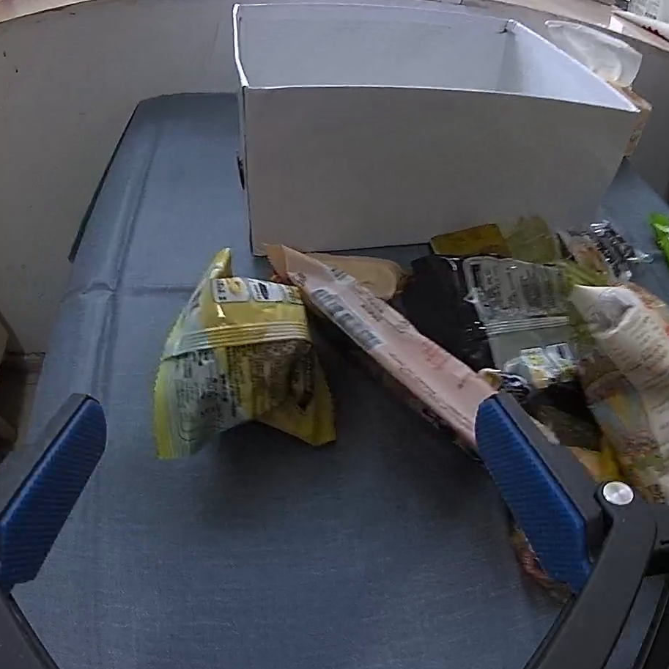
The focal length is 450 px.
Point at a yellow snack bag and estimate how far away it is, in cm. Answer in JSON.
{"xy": [238, 356], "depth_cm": 18.1}
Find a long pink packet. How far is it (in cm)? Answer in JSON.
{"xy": [442, 382], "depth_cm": 18.0}
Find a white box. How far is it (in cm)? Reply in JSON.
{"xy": [389, 124], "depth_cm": 23.9}
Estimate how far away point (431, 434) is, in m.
0.22
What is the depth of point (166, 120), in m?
0.44
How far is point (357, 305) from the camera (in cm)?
20.8
